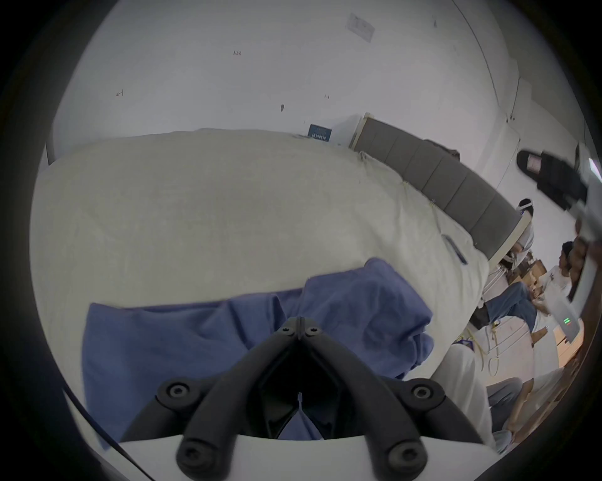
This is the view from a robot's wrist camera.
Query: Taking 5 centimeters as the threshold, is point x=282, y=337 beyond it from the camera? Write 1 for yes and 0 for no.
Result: 1
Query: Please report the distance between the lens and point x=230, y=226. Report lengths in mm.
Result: ~270 millimeters
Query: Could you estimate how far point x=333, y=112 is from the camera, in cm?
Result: ~99.2 centimeters
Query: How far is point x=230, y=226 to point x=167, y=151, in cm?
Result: ~43.5 centimeters
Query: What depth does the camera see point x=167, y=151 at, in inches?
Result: ~16.4 inches
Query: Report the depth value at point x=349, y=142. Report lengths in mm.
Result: ~1221 millimeters
